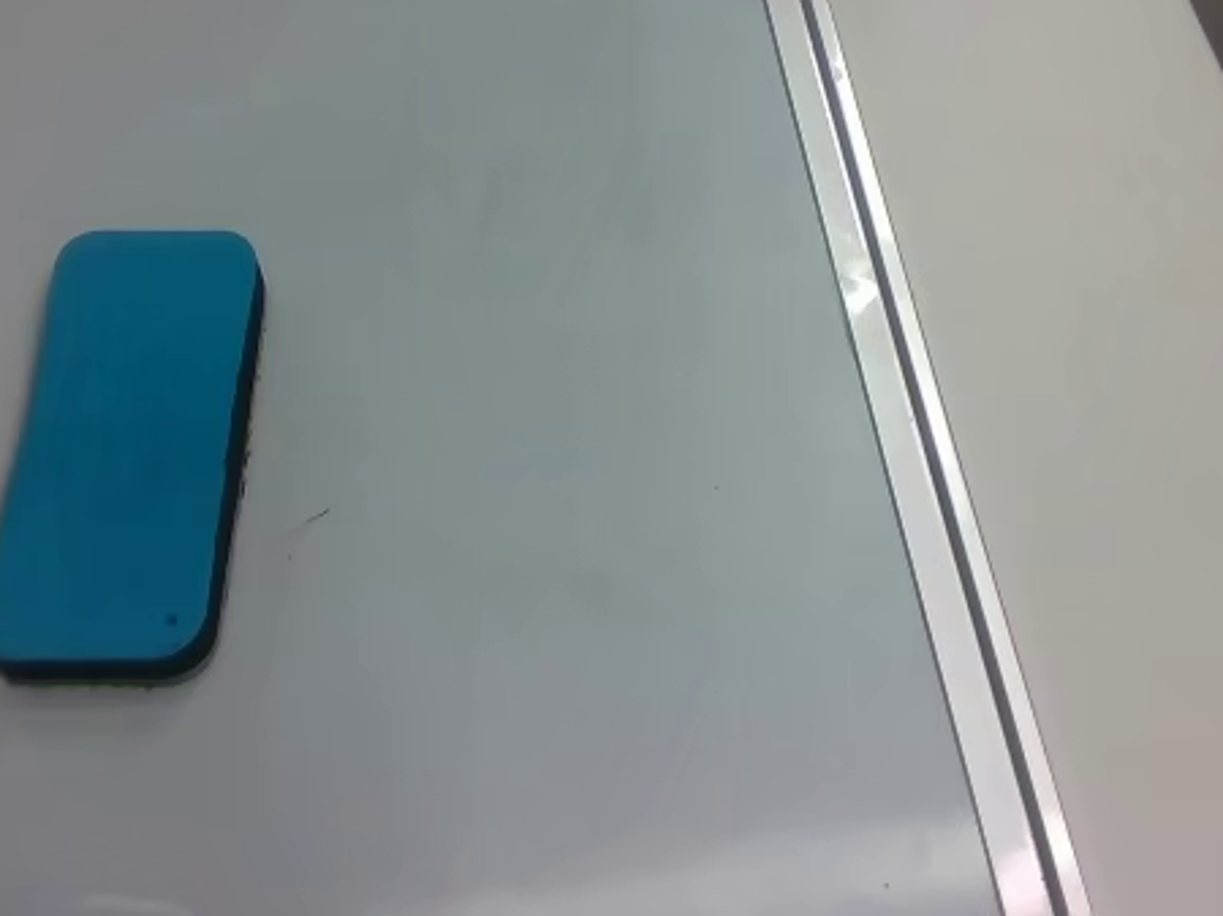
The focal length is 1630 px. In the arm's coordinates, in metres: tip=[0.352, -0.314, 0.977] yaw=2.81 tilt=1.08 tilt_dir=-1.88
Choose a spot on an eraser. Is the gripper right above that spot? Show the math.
Eraser: at (120, 455)
Going straight down, the gripper lands: below the picture
Error right in the picture ≈ -0.118 m
Error up in the picture ≈ 0.172 m
Picture right, in the arm's axes = (cos(yaw), sin(yaw)) = (cos(2.81), sin(2.81)) = (-0.946, 0.326)
Picture up, in the arm's axes = (-sin(yaw), cos(yaw)) = (-0.326, -0.946)
Move = error right · picture right + error up · picture up = -0.118 · (-0.946, 0.326) + 0.172 · (-0.326, -0.946) = (0.056, -0.201) m
New position = tip + move = (0.352, -0.314) + (0.056, -0.201) = (0.408, -0.515) m
Length of the move = √(0.056² + (-0.201)²) = 0.209 m
Lined up (within 0.02 m)? 0.209 ≥ 0.02, so no
